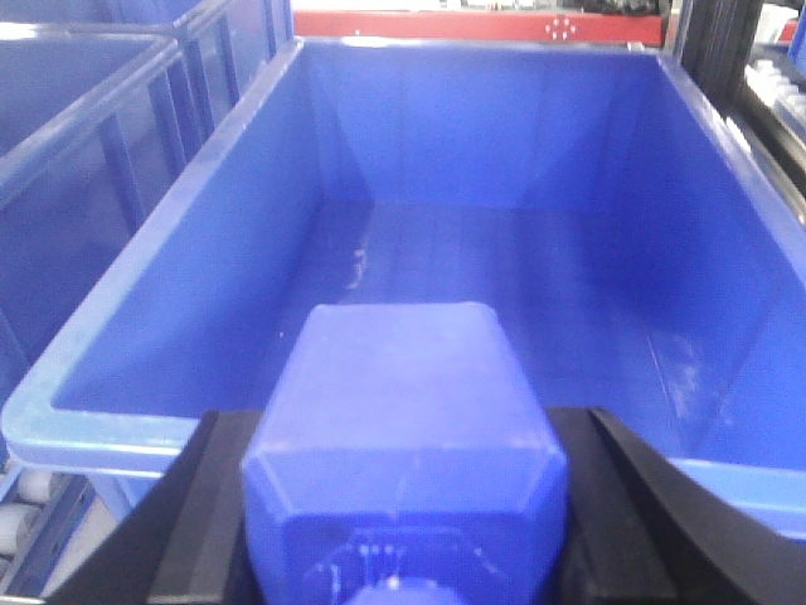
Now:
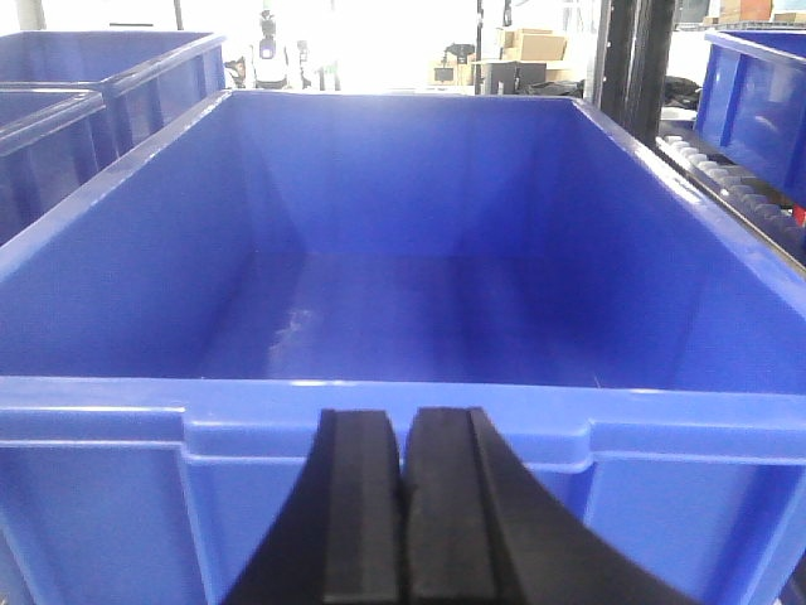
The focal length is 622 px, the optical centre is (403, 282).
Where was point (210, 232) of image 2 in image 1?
[286, 194]
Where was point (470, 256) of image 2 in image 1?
[536, 209]
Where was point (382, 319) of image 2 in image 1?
[446, 280]
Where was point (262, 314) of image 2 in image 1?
[333, 270]
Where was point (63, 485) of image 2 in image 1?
hidden
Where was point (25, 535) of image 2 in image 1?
hidden
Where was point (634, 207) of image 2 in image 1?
[710, 199]
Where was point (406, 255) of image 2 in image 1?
[471, 206]
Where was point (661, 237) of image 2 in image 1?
[735, 243]
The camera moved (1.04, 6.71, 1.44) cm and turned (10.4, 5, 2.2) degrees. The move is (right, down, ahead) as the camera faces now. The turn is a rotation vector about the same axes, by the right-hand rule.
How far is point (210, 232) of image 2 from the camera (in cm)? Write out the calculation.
In image 1: (286, 194)
Lens distortion: small
Without the rotation = (286, 194) rotated by (-10.4, -5, -2.2) degrees = (229, 313)
Shift in y = 313 − 232 = 81 px
Pixels from centre = 313 − 282 = 31 px
Depth = (focal length × move down − pixels from centre × move ahead) ÷ shift = (622 × 6.71 − 31 × 1.44) ÷ 81 = (4173.62 − 44.64) ÷ 81 = 4128.98 ÷ 81 = 51.0 cm
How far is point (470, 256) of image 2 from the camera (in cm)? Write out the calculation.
In image 1: (536, 209)
Lens distortion: small
Without the rotation = (536, 209) rotated by (-10.4, -5, -2.2) degrees = (479, 319)
Shift in y = 319 − 256 = 63 px
Pixels from centre = 319 − 282 = 37 px
Depth = (focal length × move down − pixels from centre × move ahead) ÷ shift = (622 × 6.71 − 37 × 1.44) ÷ 63 = (4173.62 − 53.28) ÷ 63 = 4120.34 ÷ 63 = 65.4 cm
